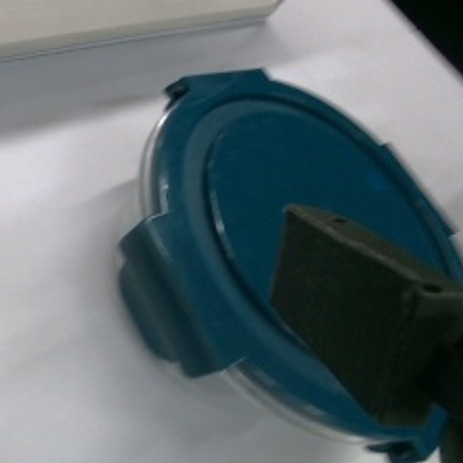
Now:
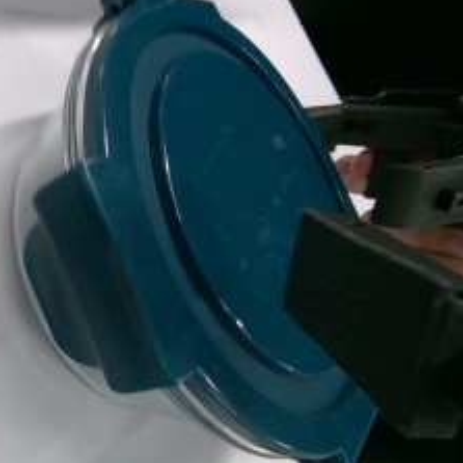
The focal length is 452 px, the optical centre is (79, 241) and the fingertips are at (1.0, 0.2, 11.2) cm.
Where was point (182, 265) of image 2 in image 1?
[239, 285]
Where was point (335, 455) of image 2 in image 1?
[410, 442]
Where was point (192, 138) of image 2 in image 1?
[243, 188]
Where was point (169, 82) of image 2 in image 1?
[220, 143]
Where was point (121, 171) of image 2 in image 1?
[176, 220]
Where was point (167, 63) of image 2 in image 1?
[218, 129]
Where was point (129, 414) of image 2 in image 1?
[233, 414]
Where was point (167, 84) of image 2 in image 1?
[218, 146]
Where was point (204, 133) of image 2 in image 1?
[256, 182]
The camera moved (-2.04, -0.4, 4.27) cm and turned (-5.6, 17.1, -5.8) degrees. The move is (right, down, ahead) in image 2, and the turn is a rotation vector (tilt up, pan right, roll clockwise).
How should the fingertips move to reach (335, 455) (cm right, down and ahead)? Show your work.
Same point in image 1: (410, 442)
Lens distortion: small
Corrected for the turn = (410, 442) rotated by (5.6, -17.1, 5.8) degrees = (213, 388)
Parallax in x = 213 − 335 = -122 px
Pixels from centre = 213 − 79 = 134 px
Depth = (focal length × move right − pixels from centre × move ahead) / parallax = (452 × (-2.04) − 134 × 4.27) / (-122) = (-922.08 − 572.18) / (-122) = -1494.26 / (-122) = 12.2 cm
Right of the camera ≈ 7.0 cm
Down from the camera ≈ 5.9 cm
Offset = (right, down, depth) − fingertips = (7.0, 5.9, 12.2) − (1.0, 0.2, 11.2) = (6.0, 5.7, 1.0) cm
Between the fingers? no
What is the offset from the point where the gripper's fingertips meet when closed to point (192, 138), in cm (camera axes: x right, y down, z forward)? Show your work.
Same point in image 1: (243, 188)
Lens distortion: small
Corrected for the turn = (243, 188) rotated by (5.6, -17.1, 5.8) degrees = (109, 157)
Parallax in x = 109 − 192 = -83 px
Pixels from centre = 109 − 79 = 30 px
Depth = (focal length × move right − pixels from centre × move ahead) / parallax = (452 × (-2.04) − 30 × 4.27) / (-83) = (-922.08 − 128.1) / (-83) = -1050.18 / (-83) = 12.7 cm
Right of the camera = (x − centre x) × depth / focal length = (192 − 79) × 12.7 / 452 = 3.2 cm
Down from the camera = (y − centre y) × depth / focal length = (138 − 241) × 12.7 / 452 = -2.9 cm
Offset = (right, down, depth) − fingertips = (3.2, -2.9, 12.7) − (1.0, 0.2, 11.2) = (2.2, -3.1, 1.5) cm
Between the fingers? no
